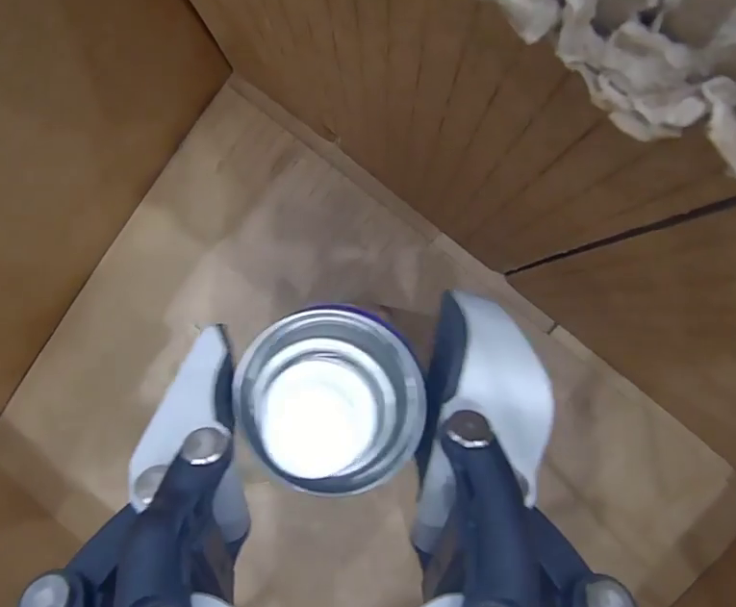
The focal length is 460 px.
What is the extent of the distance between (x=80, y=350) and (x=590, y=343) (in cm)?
22.6

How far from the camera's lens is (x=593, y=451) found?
0.654 ft

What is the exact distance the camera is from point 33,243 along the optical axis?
0.16 metres

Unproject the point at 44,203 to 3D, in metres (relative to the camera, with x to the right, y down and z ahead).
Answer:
(-0.110, -0.033, 0.151)

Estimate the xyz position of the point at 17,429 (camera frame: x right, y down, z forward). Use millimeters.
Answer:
(-170, 62, 215)

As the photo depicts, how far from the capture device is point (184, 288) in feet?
0.69

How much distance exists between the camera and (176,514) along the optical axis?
74 mm

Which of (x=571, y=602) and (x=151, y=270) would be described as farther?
(x=151, y=270)

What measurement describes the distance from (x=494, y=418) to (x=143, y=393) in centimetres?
17.8

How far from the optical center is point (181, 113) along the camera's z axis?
0.18 m

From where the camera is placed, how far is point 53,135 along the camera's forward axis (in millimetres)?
135

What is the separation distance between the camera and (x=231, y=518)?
0.281ft

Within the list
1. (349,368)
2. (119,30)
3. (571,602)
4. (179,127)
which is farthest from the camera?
(179,127)

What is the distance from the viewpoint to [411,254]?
0.665 feet

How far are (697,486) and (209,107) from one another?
26.6 centimetres

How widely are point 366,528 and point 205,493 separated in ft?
0.48

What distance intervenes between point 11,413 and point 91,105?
0.535ft

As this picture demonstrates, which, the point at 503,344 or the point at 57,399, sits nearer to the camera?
the point at 503,344

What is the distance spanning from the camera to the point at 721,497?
194 millimetres

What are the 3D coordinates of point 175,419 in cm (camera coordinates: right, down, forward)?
(-3.9, 2.4, 9.3)

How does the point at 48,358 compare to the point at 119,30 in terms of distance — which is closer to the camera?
the point at 119,30

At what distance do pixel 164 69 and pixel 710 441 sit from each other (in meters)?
0.25

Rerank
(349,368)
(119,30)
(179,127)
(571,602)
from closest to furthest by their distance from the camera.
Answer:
(571,602)
(349,368)
(119,30)
(179,127)
